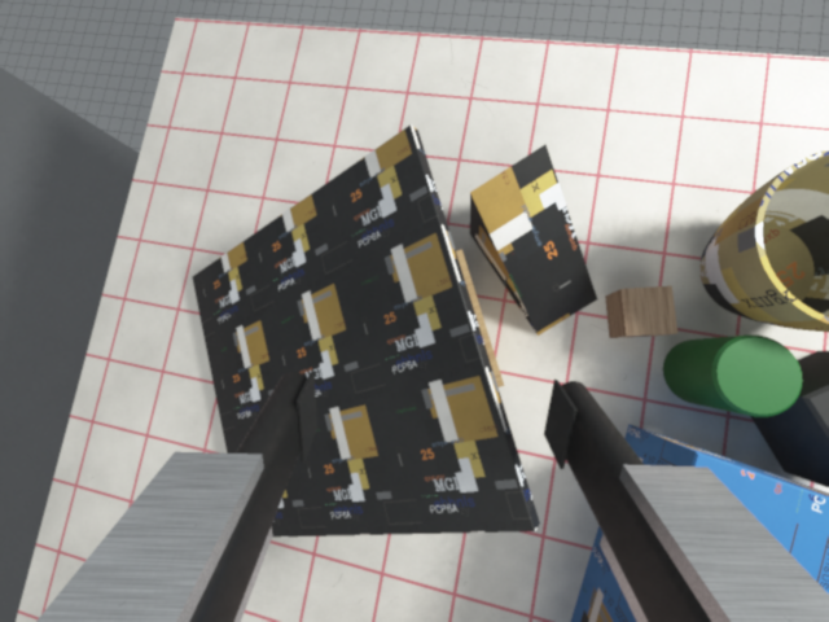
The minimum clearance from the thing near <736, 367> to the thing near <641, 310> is 1.1 cm.
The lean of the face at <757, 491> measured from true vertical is 90°.
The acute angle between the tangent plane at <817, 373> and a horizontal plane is 90°.
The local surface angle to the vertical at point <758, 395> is 90°.
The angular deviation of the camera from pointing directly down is 10°.
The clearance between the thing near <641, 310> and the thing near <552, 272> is 0.4 cm.
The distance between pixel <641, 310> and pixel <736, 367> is 4.7 cm.
